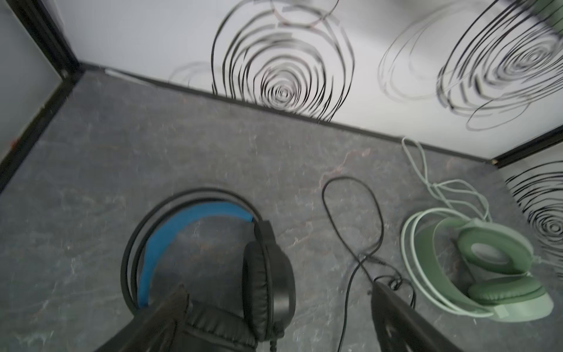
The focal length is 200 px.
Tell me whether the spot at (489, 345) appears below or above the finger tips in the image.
Below.
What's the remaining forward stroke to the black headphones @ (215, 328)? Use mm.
52 mm.
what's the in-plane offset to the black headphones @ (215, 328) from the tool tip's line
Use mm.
62 mm left and 123 mm down.
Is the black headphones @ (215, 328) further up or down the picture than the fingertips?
Down.
